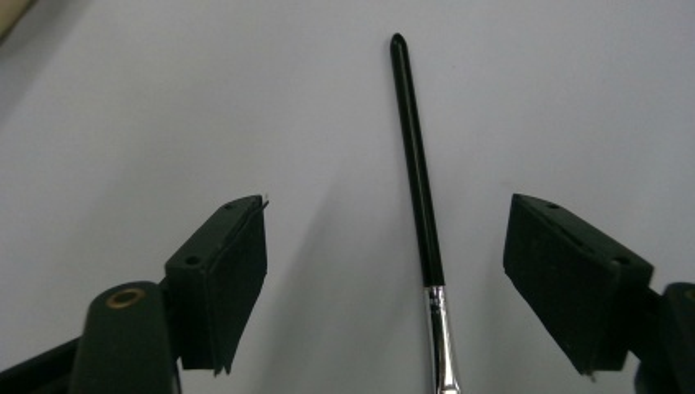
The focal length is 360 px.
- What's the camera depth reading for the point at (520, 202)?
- 9.2 cm
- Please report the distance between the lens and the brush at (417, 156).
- 14.0 cm
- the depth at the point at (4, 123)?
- 15.5 cm
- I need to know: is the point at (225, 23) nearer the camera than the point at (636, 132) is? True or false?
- False
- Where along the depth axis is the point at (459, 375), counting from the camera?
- 12.4 cm
